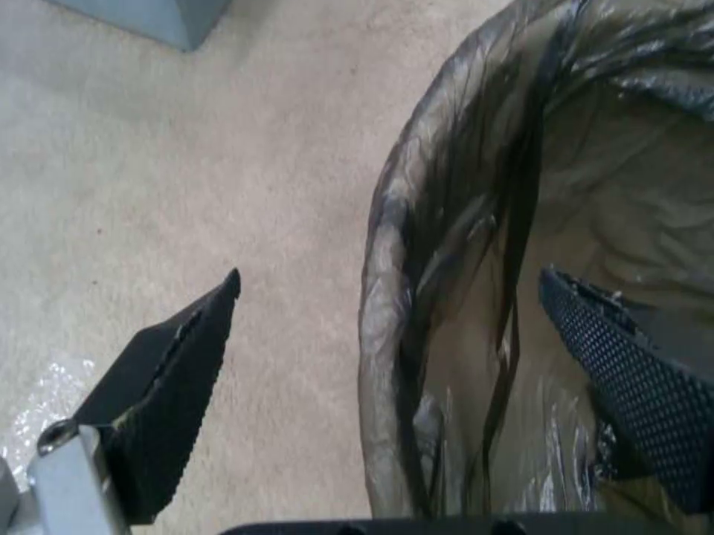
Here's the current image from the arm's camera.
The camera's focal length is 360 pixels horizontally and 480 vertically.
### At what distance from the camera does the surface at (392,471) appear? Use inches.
4.0 inches.

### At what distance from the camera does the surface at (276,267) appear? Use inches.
16.2 inches.

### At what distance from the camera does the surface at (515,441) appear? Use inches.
12.8 inches.

